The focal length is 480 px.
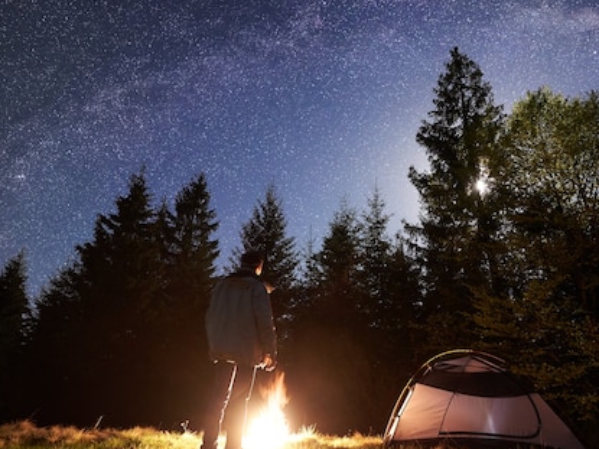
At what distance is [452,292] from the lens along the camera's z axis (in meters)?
19.0

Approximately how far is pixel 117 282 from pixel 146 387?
5926 mm

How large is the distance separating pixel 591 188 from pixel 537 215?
1.62 metres

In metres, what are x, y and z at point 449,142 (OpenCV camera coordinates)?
(6.73, -3.68, 20.73)

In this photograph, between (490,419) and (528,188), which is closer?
(490,419)

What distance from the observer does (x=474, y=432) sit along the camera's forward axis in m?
8.78

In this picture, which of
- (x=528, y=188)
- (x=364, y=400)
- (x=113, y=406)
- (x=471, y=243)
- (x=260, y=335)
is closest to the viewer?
(x=260, y=335)

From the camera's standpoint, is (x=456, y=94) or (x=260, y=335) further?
(x=456, y=94)

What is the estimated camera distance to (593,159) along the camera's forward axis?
12.4 metres

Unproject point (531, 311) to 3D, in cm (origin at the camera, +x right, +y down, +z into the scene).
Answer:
(617, 230, 1211)

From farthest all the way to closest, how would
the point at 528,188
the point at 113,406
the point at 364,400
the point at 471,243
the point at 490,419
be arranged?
the point at 113,406
the point at 364,400
the point at 471,243
the point at 528,188
the point at 490,419

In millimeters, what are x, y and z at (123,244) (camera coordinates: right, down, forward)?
(-9894, 1136, 28860)

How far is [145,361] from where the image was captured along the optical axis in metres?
27.4

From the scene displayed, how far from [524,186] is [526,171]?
0.47m

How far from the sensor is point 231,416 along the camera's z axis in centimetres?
533

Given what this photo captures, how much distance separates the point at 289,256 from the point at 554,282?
1781cm

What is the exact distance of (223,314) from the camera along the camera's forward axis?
5499 millimetres

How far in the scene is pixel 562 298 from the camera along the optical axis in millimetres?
13087

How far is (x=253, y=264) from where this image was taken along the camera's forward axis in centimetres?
582

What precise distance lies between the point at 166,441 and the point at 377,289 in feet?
53.6

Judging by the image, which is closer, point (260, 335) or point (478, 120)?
point (260, 335)

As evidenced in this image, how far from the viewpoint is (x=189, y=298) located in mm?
29745

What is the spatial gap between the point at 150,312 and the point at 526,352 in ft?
69.1
